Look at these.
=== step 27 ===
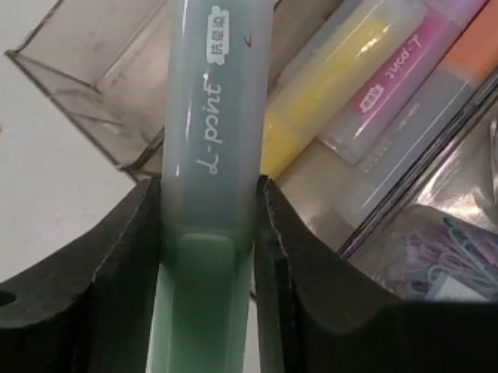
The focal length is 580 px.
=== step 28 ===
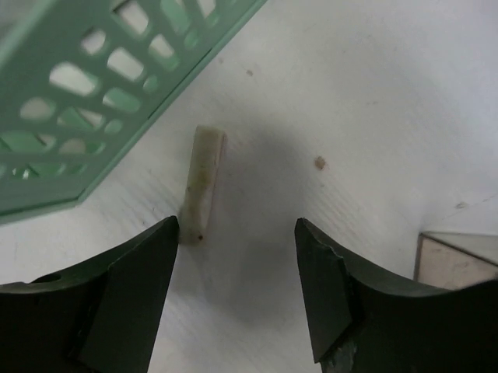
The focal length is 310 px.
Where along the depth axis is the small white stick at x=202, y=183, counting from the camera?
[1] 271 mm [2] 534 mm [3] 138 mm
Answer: 3
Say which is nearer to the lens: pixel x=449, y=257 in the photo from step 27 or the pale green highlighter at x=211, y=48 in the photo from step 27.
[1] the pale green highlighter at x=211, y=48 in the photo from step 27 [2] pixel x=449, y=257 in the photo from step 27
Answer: 1
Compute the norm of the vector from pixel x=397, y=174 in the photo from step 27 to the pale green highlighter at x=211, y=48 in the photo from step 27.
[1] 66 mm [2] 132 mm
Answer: 2
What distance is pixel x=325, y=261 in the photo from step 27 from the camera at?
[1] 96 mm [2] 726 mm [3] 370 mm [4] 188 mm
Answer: 1
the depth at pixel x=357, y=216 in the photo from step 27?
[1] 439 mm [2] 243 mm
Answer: 2
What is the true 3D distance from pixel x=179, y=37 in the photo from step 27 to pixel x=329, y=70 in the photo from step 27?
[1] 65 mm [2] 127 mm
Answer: 2
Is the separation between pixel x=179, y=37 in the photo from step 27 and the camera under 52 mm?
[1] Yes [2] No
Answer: 2
